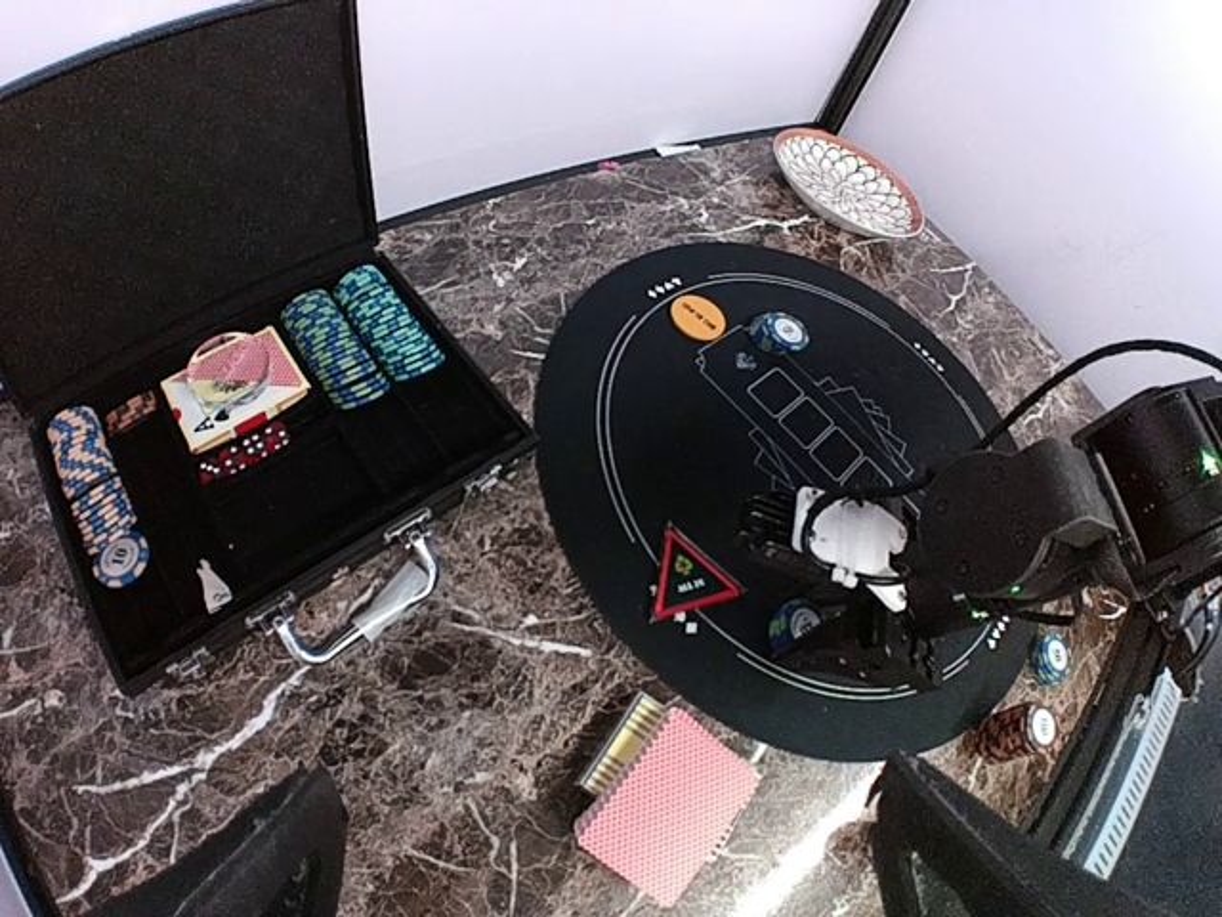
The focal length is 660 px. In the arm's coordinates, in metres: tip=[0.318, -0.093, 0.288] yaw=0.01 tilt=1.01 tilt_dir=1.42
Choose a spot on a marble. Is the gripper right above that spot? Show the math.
Marble: pixel (455, 730)
Going straight down, the gripper lands at: (486, 825)
Error right in the image ~ -0.019 m
Error up in the image ~ 0.053 m
Image right, in the arm's axes = (cos(yaw), sin(yaw)) = (cos(0.01), sin(0.01)) = (1.000, 0.010)
Image up, in the arm's axes = (-sin(yaw), cos(yaw)) = (-0.010, 1.000)
Move = error right * image right + error up * image up = -0.019 * (1.000, 0.010) + 0.053 * (-0.010, 1.000) = (-0.020, 0.053) m
Goal = tip + move = (0.318, -0.093) + (-0.020, 0.053) = (0.298, -0.040) m
Length of the move = sqrt((-0.020)**2 + 0.053**2) = 0.057 m
Lined up (within 0.02 m)? 0.057 >= 0.02, so no
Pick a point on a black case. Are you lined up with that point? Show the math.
Black case: pixel (184, 167)
Going straight down, the gripper lands at: (486, 825)
Error right in the image ~ -0.236 m
Error up in the image ~ 0.325 m
Image right, in the arm's axes = (cos(yaw), sin(yaw)) = (cos(0.01), sin(0.01)) = (1.000, 0.010)
Image up, in the arm's axes = (-sin(yaw), cos(yaw)) = (-0.010, 1.000)
Move = error right * image right + error up * image up = -0.236 * (1.000, 0.010) + 0.325 * (-0.010, 1.000) = (-0.239, 0.323) m
Goal = tip + move = (0.318, -0.093) + (-0.239, 0.323) = (0.079, 0.230) m
Length of the move = sqrt((-0.239)**2 + 0.323**2) = 0.402 m
Lined up (within 0.02 m)? 0.402 >= 0.02, so no
